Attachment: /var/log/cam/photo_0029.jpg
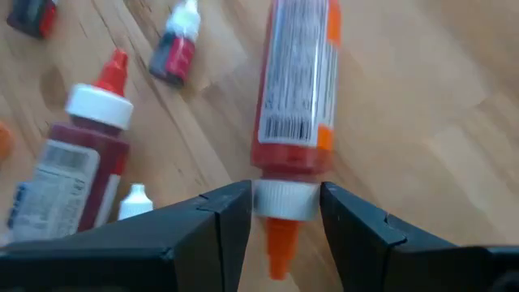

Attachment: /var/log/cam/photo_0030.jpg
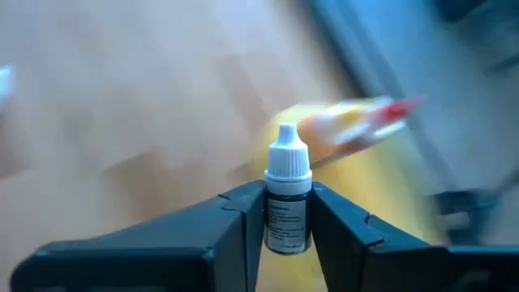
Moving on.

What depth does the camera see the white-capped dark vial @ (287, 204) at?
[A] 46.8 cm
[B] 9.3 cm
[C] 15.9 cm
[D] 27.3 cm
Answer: B
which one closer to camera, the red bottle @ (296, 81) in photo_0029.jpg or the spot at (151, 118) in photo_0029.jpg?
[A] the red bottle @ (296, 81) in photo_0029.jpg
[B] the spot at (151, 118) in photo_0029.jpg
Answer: A
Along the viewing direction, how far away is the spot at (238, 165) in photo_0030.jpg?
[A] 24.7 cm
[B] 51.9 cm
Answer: A
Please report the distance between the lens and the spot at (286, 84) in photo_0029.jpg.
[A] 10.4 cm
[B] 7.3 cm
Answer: A
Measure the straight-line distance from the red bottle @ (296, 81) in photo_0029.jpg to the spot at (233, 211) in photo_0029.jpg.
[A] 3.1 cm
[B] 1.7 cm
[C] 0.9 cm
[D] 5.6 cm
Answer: D
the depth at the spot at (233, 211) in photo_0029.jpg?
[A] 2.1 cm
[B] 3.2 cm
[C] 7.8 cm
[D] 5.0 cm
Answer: C
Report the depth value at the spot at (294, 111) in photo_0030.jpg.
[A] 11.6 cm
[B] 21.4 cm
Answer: B
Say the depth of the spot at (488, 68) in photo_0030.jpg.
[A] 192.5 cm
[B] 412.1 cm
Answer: A
